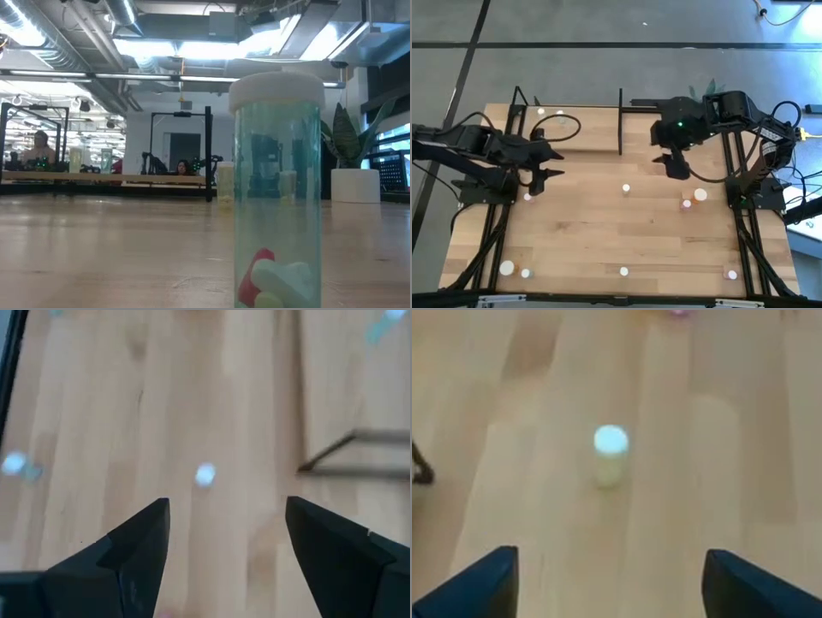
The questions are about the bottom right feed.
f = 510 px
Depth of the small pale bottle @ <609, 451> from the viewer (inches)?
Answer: 15.7 in.
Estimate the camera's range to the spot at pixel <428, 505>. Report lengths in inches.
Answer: 17.0 in.
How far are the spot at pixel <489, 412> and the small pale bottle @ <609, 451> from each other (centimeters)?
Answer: 15.3 cm.
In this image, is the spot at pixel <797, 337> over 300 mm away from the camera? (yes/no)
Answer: Yes.
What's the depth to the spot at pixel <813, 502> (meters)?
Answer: 0.455 m.
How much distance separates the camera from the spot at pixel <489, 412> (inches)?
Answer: 19.2 in.
